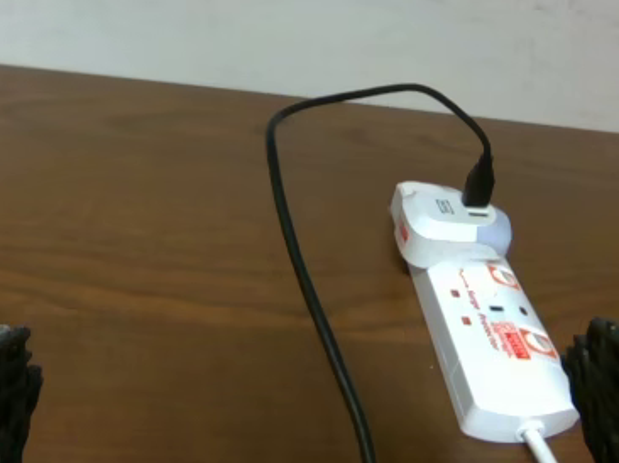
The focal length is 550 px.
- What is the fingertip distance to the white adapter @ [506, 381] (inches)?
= 9.1
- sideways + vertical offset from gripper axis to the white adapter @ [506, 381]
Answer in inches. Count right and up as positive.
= 4.4, -5.7
